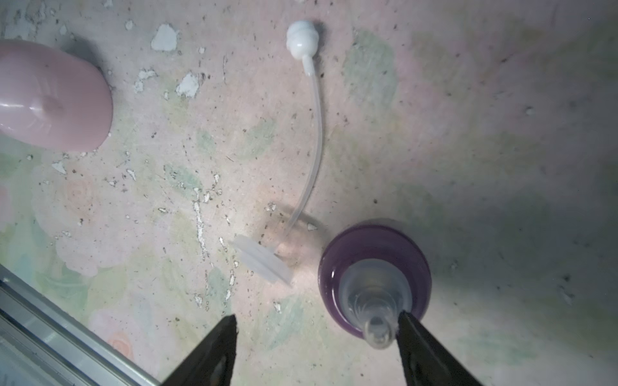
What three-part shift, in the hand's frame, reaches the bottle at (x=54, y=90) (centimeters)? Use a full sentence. The gripper-frame move from the fingertips to the bottle at (x=54, y=90) is 16.7 cm to the left, 8.5 cm up and 9.1 cm forward.
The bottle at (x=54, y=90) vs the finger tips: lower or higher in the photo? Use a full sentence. In the photo, the bottle at (x=54, y=90) appears higher than the finger tips.
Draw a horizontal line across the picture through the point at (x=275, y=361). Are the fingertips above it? Yes.
